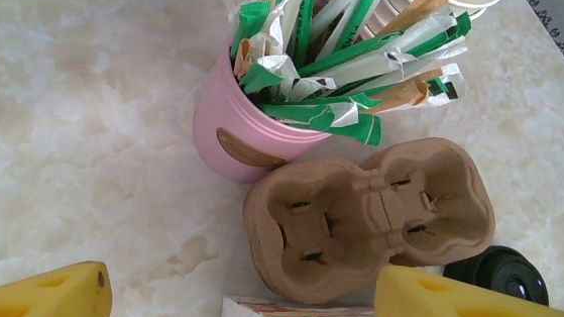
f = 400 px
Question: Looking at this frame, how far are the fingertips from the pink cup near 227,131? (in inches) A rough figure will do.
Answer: 8

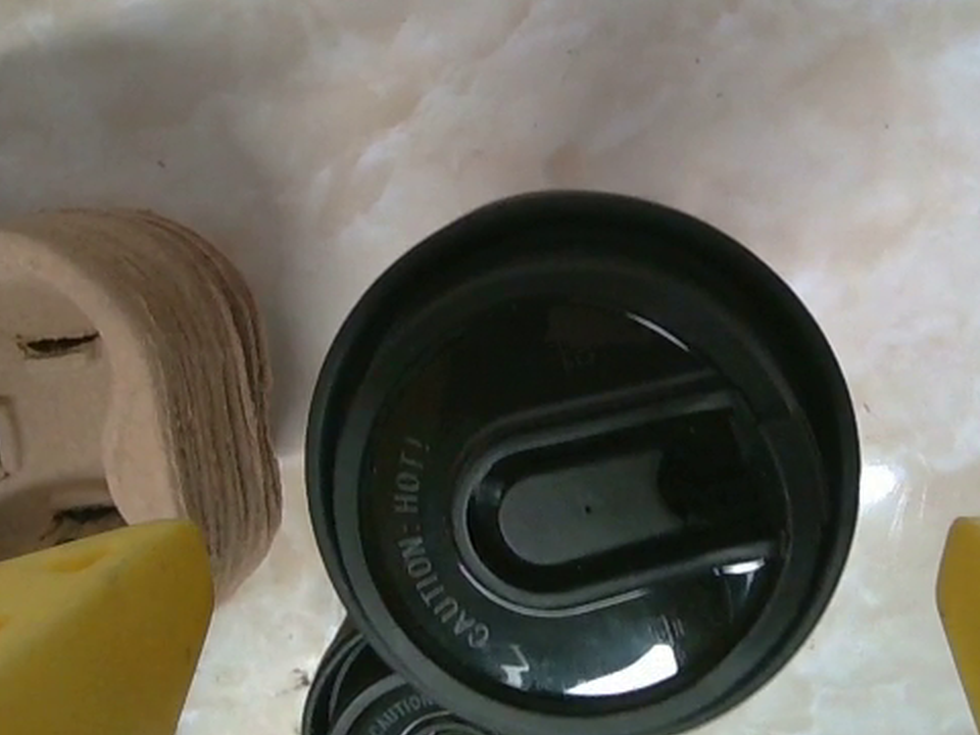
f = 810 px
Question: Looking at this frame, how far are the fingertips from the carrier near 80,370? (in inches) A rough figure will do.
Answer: 6

